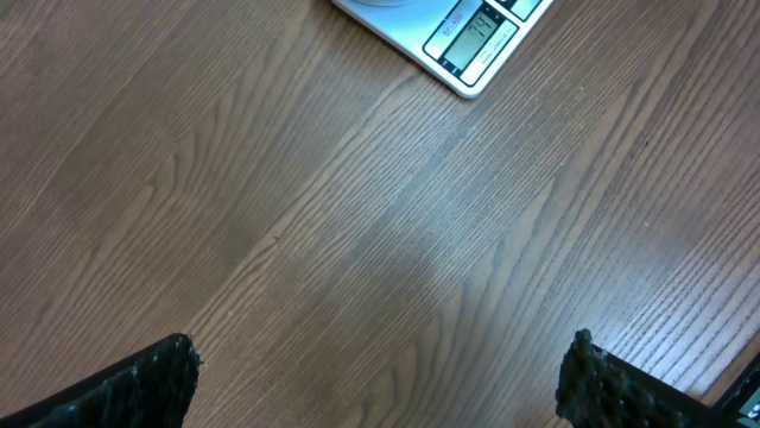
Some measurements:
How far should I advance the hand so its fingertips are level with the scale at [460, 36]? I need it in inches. Something like 11.5 in.
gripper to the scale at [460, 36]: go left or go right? The answer is right.
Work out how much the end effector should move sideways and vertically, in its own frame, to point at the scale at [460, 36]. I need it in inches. Move the gripper 2.6 in to the right and 2.6 in up.
